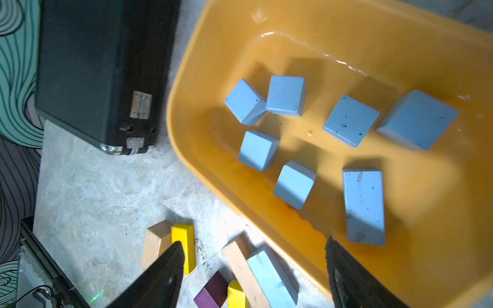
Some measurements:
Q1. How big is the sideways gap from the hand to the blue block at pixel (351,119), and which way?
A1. Relative to the jaws, the side-to-side position of the blue block at pixel (351,119) is 8 centimeters to the right.

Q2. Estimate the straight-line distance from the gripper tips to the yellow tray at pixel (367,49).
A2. The distance from the fingertips to the yellow tray at pixel (367,49) is 16 centimeters.

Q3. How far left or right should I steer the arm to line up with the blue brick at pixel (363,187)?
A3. To be in line with the blue brick at pixel (363,187), the fingertips should slide 10 centimeters to the right.

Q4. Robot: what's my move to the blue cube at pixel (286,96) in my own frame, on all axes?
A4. Reaching the blue cube at pixel (286,96) means the fingers travel 3 centimeters to the right, 6 centimeters up and 10 centimeters forward.

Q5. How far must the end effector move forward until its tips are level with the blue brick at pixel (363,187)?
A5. The forward distance from the fingertips along the tool axis to the blue brick at pixel (363,187) is 6 centimeters.

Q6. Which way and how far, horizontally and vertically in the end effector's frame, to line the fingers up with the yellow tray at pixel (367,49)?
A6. The in-plane displacement from the gripper axis to the yellow tray at pixel (367,49) amounts to 9 centimeters to the right and 9 centimeters up.

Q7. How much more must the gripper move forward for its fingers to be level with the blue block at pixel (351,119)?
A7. Projected onto the approach axis, the distance from the fingertips to the blue block at pixel (351,119) comes to 7 centimeters.

